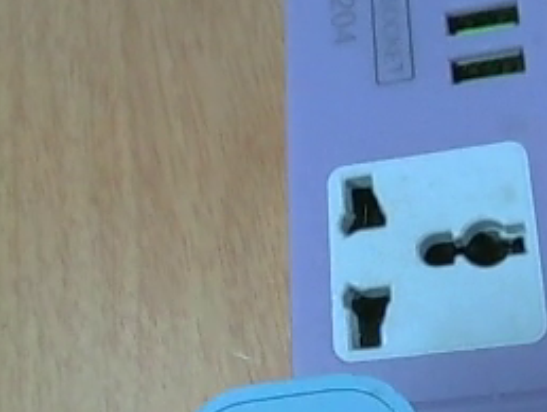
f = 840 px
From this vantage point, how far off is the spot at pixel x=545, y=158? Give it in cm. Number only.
13

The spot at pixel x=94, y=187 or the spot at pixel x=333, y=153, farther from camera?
spot at pixel x=94, y=187

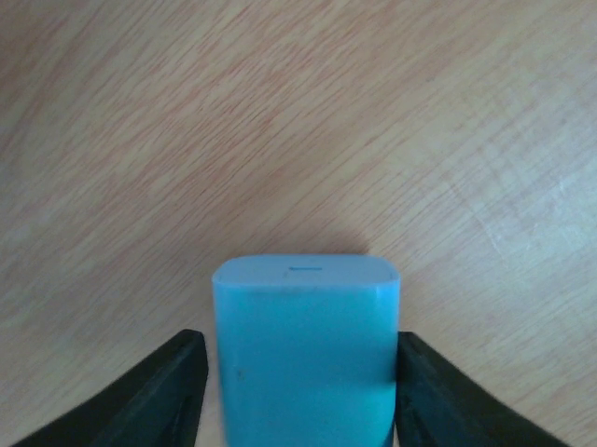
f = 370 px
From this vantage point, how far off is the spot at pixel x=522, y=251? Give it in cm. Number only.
10

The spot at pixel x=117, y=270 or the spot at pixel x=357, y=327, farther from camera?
spot at pixel x=117, y=270

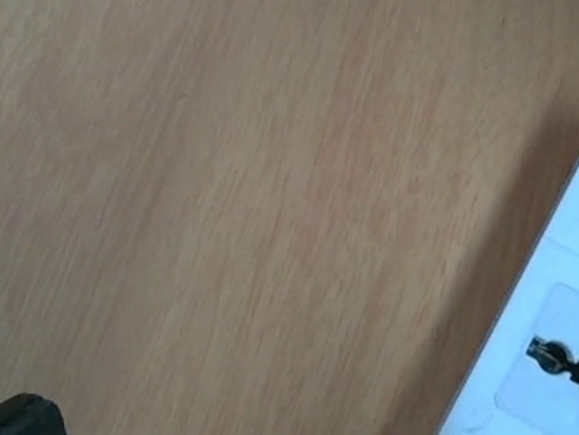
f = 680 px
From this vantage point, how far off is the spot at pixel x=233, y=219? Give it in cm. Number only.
22

